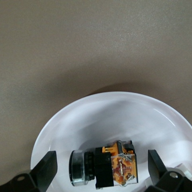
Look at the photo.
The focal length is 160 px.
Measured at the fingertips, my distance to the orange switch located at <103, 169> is 0.7 in.
